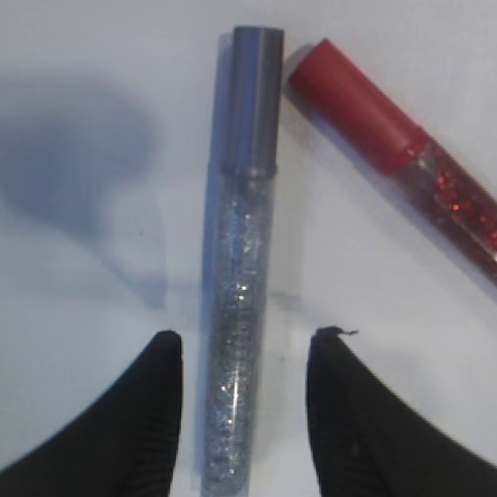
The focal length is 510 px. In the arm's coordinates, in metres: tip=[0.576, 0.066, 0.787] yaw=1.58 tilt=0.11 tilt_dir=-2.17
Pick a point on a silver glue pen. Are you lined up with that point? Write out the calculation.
Silver glue pen: pixel (240, 280)
Where the gripper would land: (248, 338)
Offset right in the picture ≈ -0.002 m
Offset up in the picture ≈ 0.016 m
Picture right, in the arm's axes = (cos(yaw), sin(yaw)) = (cos(1.58), sin(1.58)) = (-0.009, 1.000)
Picture up, in the arm's axes = (-sin(yaw), cos(yaw)) = (-1.000, -0.009)
Move = offset right × picture right + offset up × picture up = -0.002 × (-0.009, 1.000) + 0.016 × (-1.000, -0.009) = (-0.016, -0.002) m
Goal = tip + move = (0.576, 0.066) + (-0.016, -0.002) = (0.560, 0.064) m
Length of the move = √((-0.016)² + (-0.002)²) = 0.016 m
Lined up (within 0.02 m)? 0.016 < 0.02, so yes
